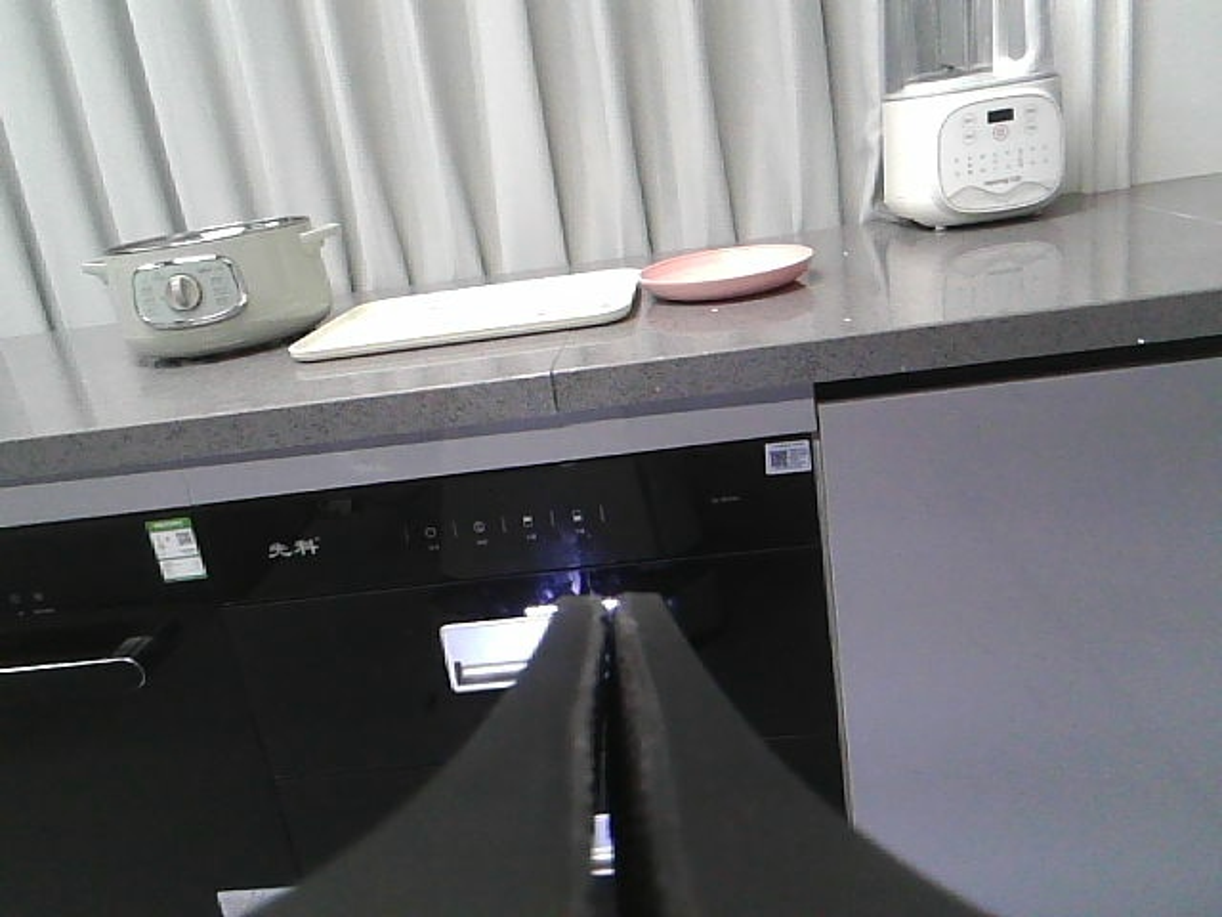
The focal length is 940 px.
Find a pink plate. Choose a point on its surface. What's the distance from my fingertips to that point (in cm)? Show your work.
Where the fingertips would meet: pixel (611, 665), depth ~ 12.0 cm
Pink plate: pixel (791, 258), depth ~ 108.5 cm
Ahead = object depth - fingertip depth = 108.5 - 12.0 = 96.5 cm
Right of the fingertips ~ 20.7 cm
Down from the fingertips ~ -22.6 cm
Total distance = sqrt(ahead**2 + right**2 + down**2) = sqrt(96.5**2 + 20.7**2 + (-22.6)**2) = 101.2 cm
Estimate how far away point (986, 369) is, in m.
0.81
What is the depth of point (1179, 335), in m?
0.78
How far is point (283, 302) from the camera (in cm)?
110.6
